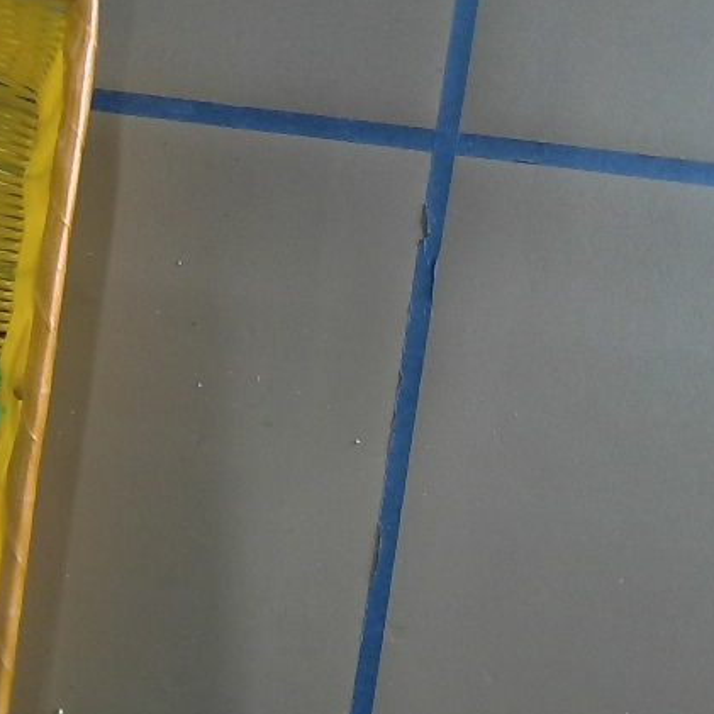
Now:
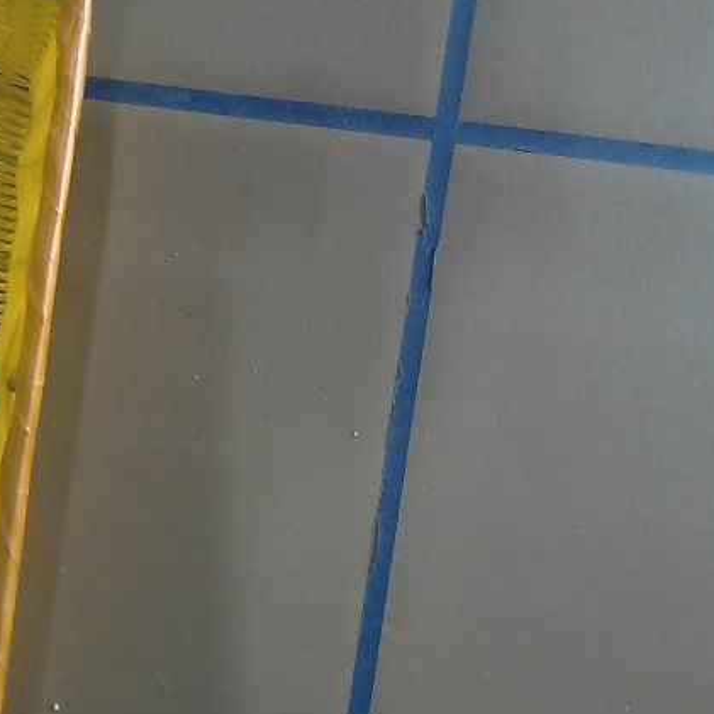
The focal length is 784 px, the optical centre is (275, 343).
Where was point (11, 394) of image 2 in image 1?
[17, 402]
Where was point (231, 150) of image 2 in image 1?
[235, 161]
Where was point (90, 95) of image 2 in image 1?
[96, 107]
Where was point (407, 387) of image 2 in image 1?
[409, 395]
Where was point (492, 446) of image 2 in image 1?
[493, 454]
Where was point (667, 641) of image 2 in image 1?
[666, 648]
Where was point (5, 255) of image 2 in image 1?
[12, 264]
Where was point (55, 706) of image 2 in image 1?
[59, 711]
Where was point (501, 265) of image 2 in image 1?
[501, 275]
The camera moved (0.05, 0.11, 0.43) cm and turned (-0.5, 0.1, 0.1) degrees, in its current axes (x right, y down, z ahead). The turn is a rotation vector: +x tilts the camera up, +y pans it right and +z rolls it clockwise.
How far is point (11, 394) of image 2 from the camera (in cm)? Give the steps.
Match in image 1: (17, 402)
Lens distortion: small
With the camera's turn undone = (17, 402) rotated by (0.5, -0.1, -0.1) degrees = (16, 396)
Shift in x = 16 - 11 = 5 px, too small to triangulate
Depth by eye ≈ 30.7 cm
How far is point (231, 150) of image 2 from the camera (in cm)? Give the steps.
Match in image 1: (235, 161)
Lens distortion: small
With the camera's turn undone = (235, 161) rotated by (0.5, -0.1, -0.1) degrees = (233, 154)
Shift in y = 154 - 150 = 4 px, too small to triangulate
Depth by eye ≈ 35.1 cm
